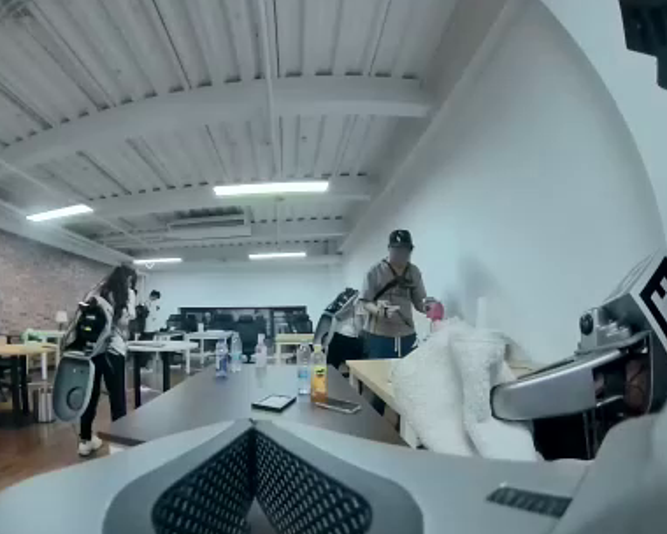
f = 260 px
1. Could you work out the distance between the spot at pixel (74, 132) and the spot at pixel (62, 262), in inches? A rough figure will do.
Close to 110 inches.
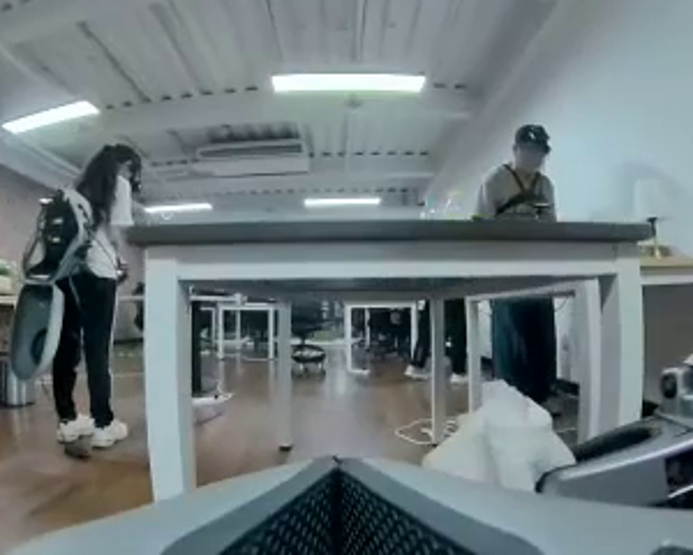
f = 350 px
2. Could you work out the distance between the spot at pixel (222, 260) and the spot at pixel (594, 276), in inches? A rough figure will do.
Close to 22 inches.
